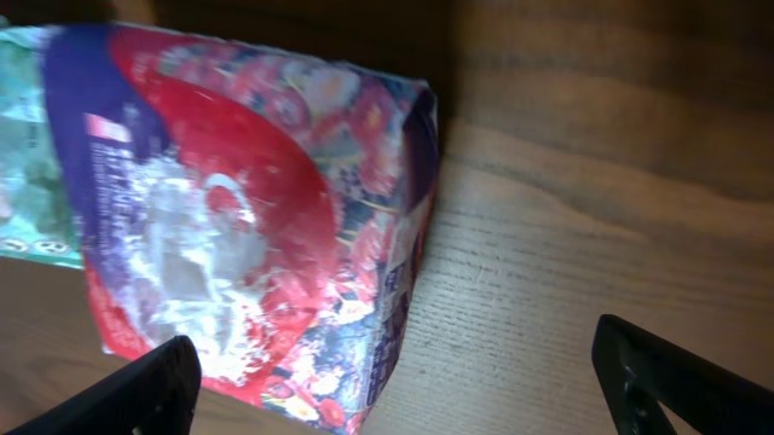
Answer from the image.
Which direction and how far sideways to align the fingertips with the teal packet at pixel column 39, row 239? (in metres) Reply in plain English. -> Measured left/right from the fingertips, the teal packet sits 0.159 m to the left.
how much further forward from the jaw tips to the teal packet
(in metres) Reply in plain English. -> The forward distance from the fingertips along the tool axis to the teal packet is 0.085 m.
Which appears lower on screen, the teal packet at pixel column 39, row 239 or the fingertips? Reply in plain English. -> In the picture, the fingertips appear lower than the teal packet at pixel column 39, row 239.
